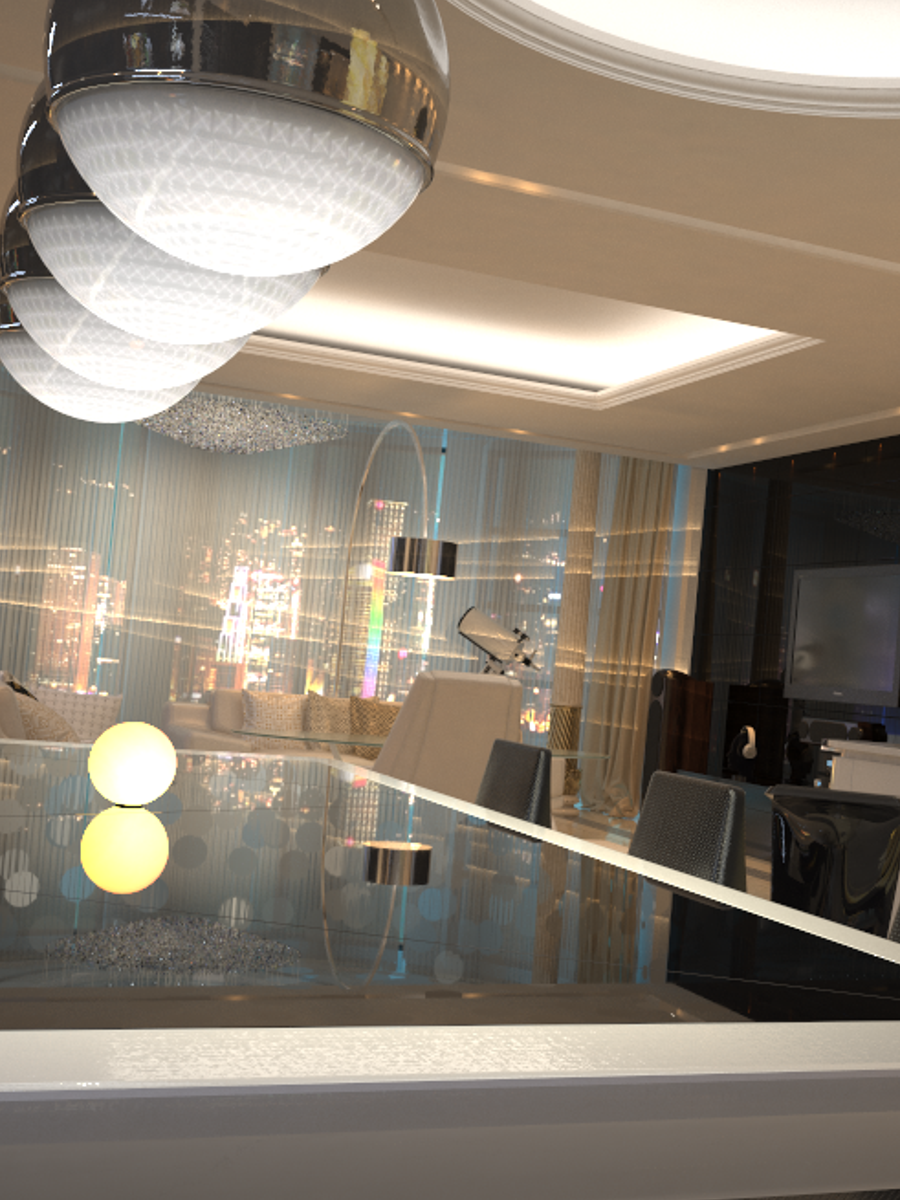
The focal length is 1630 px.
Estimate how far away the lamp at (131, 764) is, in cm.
244.1
